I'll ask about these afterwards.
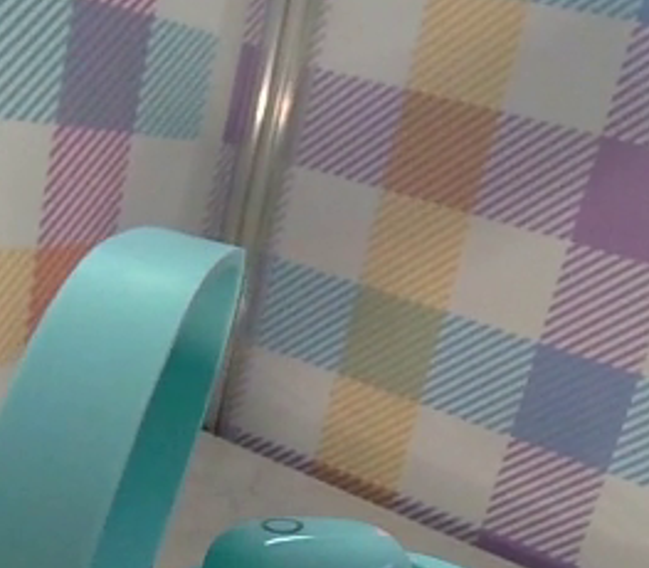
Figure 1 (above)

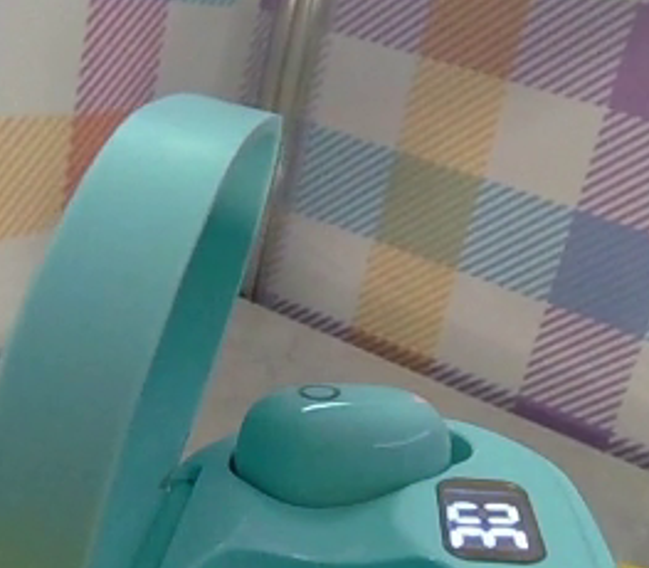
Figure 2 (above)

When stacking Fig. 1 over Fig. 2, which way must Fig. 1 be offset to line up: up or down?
up
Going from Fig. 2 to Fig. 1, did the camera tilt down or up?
up
